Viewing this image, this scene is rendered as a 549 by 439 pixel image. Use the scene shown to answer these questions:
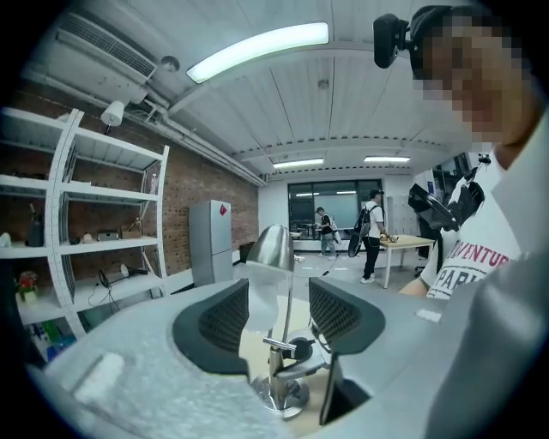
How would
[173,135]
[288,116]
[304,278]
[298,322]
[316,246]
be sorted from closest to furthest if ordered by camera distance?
[298,322] → [173,135] → [288,116] → [304,278] → [316,246]

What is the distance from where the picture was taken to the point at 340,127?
1.89 metres

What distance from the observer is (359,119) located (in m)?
1.60

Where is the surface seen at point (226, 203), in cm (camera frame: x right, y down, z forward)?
(-82.5, -24.7, 208.4)

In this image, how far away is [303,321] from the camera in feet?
1.55

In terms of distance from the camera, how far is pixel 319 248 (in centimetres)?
426.3

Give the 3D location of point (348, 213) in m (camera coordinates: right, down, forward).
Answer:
(2.627, -0.186, 4.229)

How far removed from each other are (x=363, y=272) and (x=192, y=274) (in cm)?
336.4

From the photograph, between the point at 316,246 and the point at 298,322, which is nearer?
the point at 298,322

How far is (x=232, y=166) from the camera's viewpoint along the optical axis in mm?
2836

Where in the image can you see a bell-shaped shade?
(272, 248)

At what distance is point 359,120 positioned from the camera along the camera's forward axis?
161.9cm

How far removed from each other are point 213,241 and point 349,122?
9.725ft

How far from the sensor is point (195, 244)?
1.86 metres

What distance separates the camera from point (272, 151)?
266.0 centimetres

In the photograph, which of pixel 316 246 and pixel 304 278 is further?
pixel 316 246

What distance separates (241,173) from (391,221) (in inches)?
190.07

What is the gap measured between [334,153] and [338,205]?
6.563 ft
